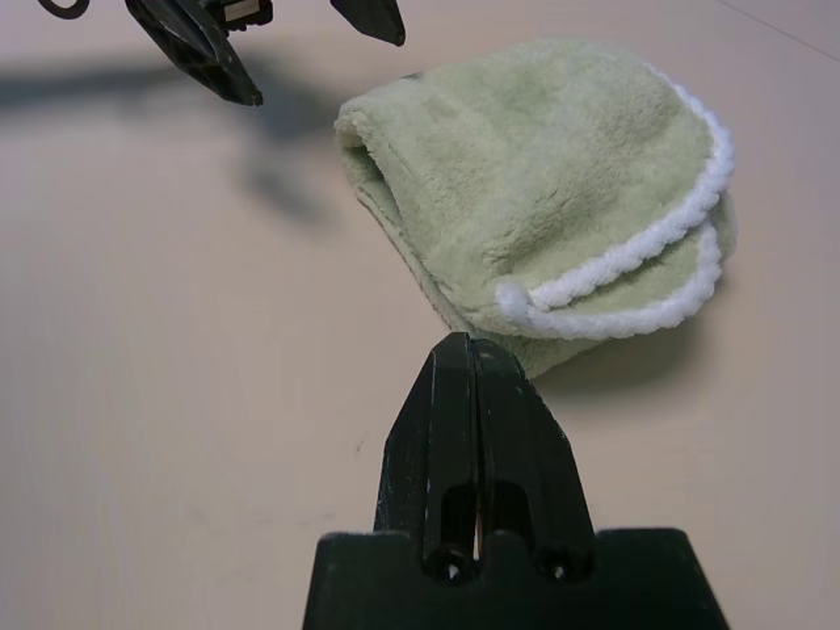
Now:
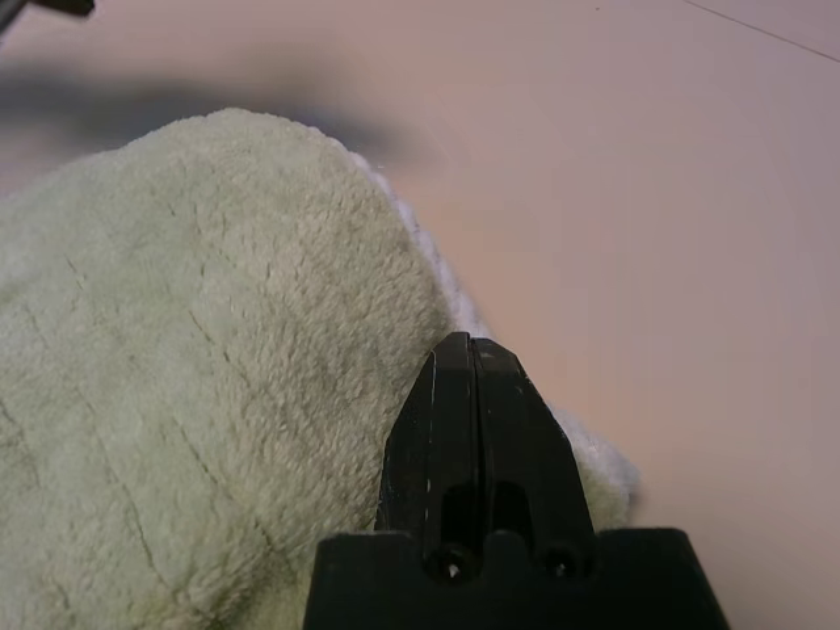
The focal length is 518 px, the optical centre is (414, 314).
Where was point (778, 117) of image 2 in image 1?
out of view
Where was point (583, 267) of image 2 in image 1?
hidden
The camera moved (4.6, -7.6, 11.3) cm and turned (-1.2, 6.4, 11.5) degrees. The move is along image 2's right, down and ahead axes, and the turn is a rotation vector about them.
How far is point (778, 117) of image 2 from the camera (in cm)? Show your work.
Same point in image 1: out of view, so can't triangulate
Estimated depth ≈ 21.2 cm
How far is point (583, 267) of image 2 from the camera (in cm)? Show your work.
Same point in image 1: hidden, so can't triangulate
Estimated depth ≈ 16.0 cm
